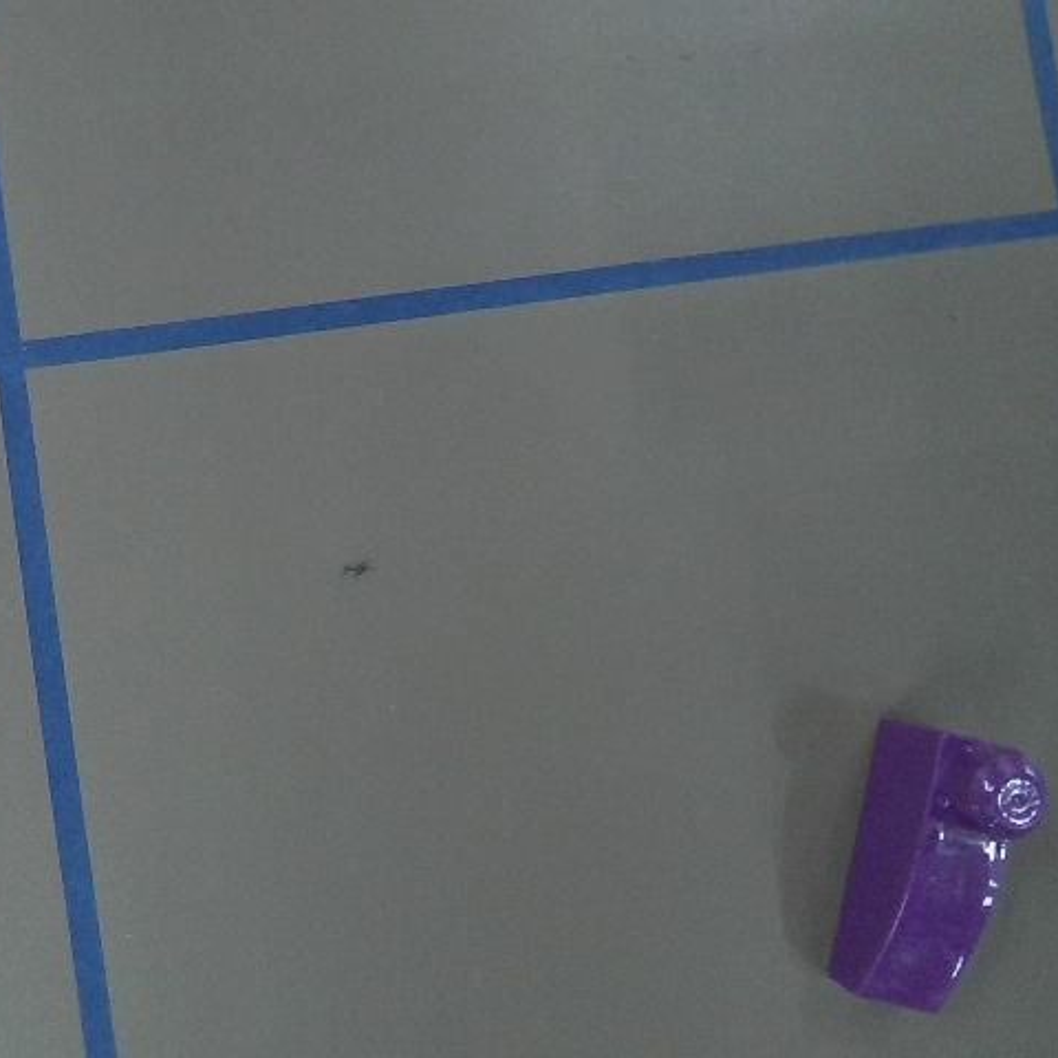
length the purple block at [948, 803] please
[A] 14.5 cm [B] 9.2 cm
B
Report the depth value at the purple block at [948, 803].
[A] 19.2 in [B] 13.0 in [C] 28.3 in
B
